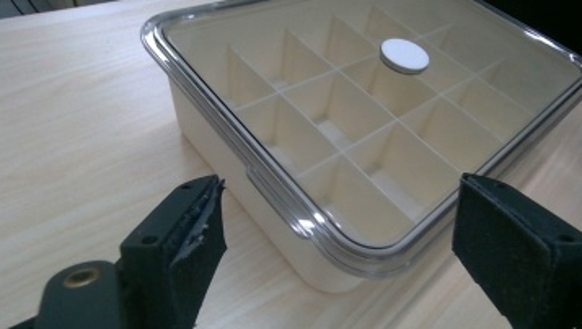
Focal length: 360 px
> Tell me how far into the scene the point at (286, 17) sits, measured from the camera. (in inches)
The depth is 11.5in.
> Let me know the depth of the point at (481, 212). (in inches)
About 3.4in.
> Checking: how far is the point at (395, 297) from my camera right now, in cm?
It's about 21.8cm away.
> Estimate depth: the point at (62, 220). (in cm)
Maybe 21.7cm.
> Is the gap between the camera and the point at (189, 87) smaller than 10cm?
no
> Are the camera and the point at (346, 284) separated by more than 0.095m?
yes
